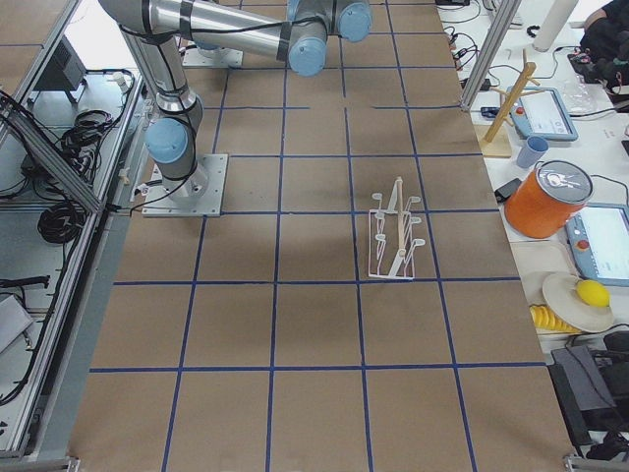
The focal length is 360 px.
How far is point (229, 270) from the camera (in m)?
1.082
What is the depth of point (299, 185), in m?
1.233
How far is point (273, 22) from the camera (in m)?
0.739
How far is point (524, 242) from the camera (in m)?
1.197
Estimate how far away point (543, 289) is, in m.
1.099
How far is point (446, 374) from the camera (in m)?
0.933
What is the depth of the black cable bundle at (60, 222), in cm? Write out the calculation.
True size ~ 21.8 cm
Edge pixels: (51, 241), (70, 203)
Apparent size = sqrt((70 - 51)**2 + (241 - 203)**2) = 42 px
Distance from the camera = focal length * true size / apparent size = 360 * 21.8 / 42 = 186.9 cm
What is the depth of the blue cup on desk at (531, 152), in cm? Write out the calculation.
True size ~ 12.5 cm
Edge pixels: (519, 165), (543, 138)
Apparent size = sqrt((543 - 519)**2 + (165 - 138)**2) = 36 px
Distance from the camera = focal length * true size / apparent size = 360 * 12.5 / 36 = 125.0 cm
